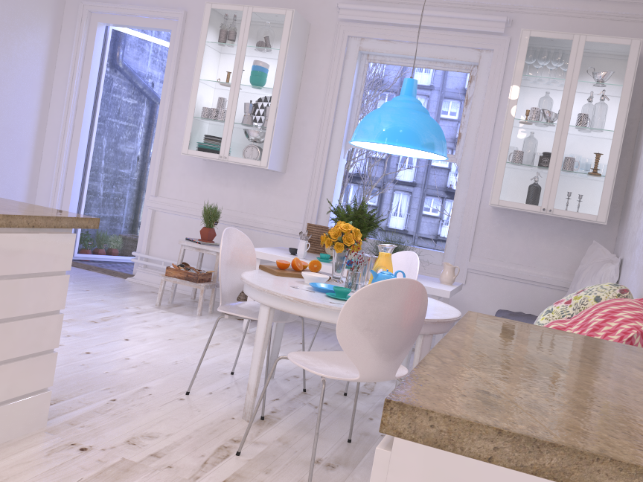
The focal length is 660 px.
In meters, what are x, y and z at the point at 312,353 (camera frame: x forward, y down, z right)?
(2.74, 0.47, -0.04)

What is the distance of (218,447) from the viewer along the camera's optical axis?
273cm

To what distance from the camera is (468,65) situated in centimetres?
541

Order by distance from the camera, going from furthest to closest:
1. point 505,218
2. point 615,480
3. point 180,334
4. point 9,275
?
1. point 505,218
2. point 180,334
3. point 9,275
4. point 615,480

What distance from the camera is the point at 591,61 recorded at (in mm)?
4622

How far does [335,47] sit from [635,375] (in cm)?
475

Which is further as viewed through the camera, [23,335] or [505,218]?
[505,218]

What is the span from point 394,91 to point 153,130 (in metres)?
2.91

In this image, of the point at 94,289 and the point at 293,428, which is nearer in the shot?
the point at 293,428

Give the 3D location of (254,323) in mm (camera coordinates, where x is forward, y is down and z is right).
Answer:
(5284, 656, -537)

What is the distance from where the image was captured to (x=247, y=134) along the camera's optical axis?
5465 millimetres

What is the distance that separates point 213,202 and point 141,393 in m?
3.00

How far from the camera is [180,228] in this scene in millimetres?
6120

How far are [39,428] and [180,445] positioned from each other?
1.79ft

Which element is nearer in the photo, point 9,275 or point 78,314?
point 9,275

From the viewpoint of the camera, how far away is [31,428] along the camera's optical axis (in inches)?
101

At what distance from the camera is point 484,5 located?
5220 mm

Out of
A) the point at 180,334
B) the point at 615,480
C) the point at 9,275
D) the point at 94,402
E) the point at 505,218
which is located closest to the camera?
the point at 615,480

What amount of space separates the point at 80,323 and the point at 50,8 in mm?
3566

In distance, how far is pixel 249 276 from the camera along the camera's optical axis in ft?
10.9

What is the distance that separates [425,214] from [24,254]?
6.85m

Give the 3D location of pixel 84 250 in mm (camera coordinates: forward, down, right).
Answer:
(6861, 95, -2448)

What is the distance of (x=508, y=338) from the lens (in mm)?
1485
